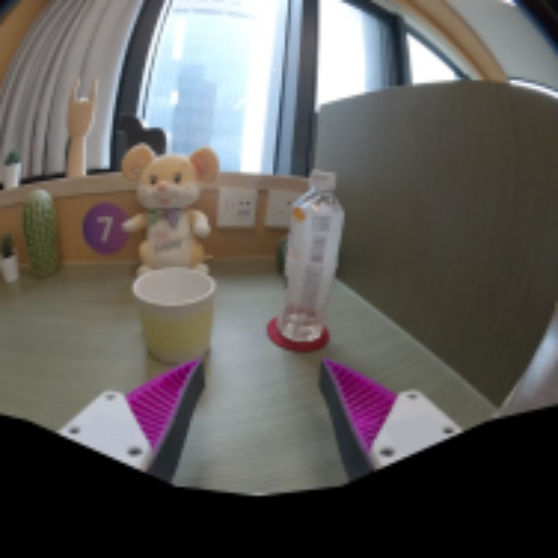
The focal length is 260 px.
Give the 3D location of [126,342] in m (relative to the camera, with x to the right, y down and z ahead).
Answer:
(-0.193, 0.086, 0.284)

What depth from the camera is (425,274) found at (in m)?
0.337

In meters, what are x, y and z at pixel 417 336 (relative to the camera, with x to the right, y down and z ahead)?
(0.216, 0.093, 0.357)

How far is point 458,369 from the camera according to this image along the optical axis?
0.912ft

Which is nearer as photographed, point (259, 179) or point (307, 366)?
point (307, 366)

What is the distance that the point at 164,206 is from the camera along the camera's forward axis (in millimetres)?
421

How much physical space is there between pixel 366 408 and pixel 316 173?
0.241m

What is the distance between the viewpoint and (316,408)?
0.786 ft

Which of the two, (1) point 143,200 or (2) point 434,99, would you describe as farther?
(1) point 143,200

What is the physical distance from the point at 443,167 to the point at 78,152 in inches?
29.68

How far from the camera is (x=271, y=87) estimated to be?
3.372ft

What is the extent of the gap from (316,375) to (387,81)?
5.544 ft

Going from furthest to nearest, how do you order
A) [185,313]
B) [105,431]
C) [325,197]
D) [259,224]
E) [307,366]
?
[259,224]
[307,366]
[325,197]
[185,313]
[105,431]

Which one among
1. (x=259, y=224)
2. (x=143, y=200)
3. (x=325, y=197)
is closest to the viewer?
(x=325, y=197)

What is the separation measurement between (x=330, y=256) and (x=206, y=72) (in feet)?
3.742

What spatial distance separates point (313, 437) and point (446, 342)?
23.3 centimetres

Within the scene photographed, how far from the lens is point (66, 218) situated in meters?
0.419

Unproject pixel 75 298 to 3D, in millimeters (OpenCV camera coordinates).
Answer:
(-347, 41, 345)

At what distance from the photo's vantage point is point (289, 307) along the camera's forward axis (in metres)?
0.326

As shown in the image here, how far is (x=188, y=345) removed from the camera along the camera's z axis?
264 mm

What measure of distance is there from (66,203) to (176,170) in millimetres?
282

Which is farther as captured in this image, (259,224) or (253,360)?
(259,224)

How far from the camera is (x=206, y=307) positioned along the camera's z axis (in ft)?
0.868
